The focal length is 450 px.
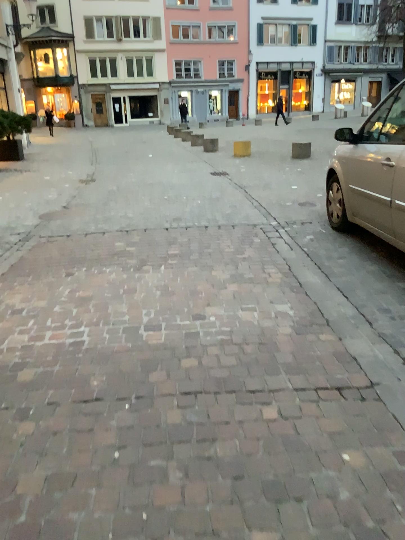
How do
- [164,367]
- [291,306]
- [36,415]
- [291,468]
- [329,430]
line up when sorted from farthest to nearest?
[291,306]
[164,367]
[36,415]
[329,430]
[291,468]

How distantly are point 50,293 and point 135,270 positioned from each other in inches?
30.1

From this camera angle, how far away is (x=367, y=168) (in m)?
3.73

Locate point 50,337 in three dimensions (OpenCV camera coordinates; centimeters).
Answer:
(-95, 46, 282)

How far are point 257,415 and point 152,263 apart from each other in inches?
93.4

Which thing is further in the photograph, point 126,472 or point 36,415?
point 36,415

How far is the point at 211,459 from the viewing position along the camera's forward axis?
174 centimetres

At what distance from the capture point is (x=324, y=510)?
1.50m

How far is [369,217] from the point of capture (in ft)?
12.8

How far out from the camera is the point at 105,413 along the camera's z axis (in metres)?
2.04

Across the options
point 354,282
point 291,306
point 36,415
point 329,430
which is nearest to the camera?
point 329,430

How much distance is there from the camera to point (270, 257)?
13.8 feet

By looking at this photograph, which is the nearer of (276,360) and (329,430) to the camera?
(329,430)

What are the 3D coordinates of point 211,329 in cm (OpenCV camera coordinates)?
(6, 41, 283)

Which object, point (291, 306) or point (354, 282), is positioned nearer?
point (291, 306)

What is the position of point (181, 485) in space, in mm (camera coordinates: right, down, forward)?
(-73, 798, 1623)

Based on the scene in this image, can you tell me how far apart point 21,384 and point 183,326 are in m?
1.01

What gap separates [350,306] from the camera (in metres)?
3.12

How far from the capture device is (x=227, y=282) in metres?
3.62

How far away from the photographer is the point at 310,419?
1.96m

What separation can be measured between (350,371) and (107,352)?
1.34m

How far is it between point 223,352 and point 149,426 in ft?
2.36

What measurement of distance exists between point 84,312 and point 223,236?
6.93 feet
